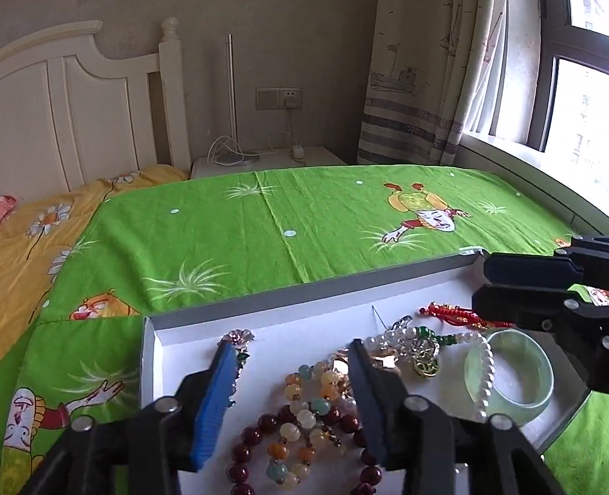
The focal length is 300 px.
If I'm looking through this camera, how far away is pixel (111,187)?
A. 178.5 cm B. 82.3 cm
B
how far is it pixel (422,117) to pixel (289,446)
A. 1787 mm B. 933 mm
B
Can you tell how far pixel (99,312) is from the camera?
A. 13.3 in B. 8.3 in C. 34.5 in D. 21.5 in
B
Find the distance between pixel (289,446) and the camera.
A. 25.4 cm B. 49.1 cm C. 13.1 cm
C
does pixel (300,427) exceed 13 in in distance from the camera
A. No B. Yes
A
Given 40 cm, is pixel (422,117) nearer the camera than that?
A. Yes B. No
B
